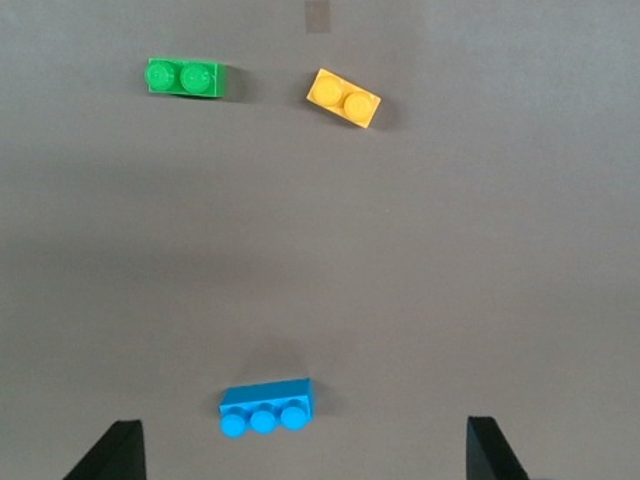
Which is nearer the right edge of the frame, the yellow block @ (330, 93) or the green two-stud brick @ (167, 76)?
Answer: the yellow block
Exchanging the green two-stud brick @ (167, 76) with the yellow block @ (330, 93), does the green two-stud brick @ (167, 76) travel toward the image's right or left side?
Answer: right
